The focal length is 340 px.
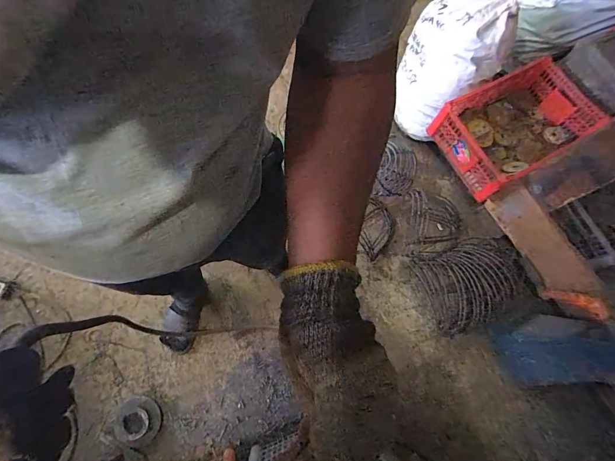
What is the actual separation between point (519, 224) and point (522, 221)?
0.02m

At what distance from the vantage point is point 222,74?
0.21 metres

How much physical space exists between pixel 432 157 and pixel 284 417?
109.4 cm

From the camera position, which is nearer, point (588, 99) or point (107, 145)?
point (107, 145)

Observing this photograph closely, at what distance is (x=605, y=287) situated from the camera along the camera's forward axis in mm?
986

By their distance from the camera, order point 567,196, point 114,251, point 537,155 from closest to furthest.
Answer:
point 114,251 → point 567,196 → point 537,155

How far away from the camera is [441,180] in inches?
53.65

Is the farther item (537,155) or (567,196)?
(537,155)

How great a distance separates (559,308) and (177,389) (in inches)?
46.74

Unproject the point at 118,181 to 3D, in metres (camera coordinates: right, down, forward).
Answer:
(-0.124, -0.032, 0.217)

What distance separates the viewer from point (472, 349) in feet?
3.96

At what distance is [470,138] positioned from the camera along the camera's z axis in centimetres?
108.9

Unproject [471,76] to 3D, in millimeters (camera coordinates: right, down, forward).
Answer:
(508, -483, 1118)

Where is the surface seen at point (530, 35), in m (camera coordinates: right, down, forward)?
(0.790, -0.696, 1.287)

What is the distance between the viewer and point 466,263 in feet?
3.87

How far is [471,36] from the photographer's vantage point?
3.558ft

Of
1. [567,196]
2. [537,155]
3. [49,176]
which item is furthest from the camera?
[537,155]

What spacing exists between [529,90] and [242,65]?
1.41 meters

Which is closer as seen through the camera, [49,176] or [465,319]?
[49,176]

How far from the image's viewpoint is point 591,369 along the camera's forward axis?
91.0 cm

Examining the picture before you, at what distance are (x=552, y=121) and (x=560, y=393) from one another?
2.872 feet

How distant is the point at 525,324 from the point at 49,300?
4.991ft

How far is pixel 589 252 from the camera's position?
1058 millimetres
